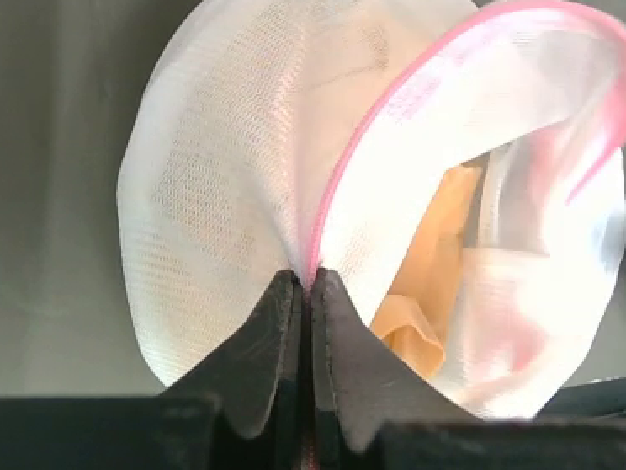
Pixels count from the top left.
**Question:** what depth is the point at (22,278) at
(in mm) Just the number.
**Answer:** 209

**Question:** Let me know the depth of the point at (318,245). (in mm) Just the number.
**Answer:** 139

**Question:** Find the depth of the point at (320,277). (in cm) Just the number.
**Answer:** 13.8

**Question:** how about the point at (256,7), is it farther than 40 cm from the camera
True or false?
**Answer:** False.

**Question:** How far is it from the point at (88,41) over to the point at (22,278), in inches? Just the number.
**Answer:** 3.1

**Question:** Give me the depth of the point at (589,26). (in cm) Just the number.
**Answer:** 18.2

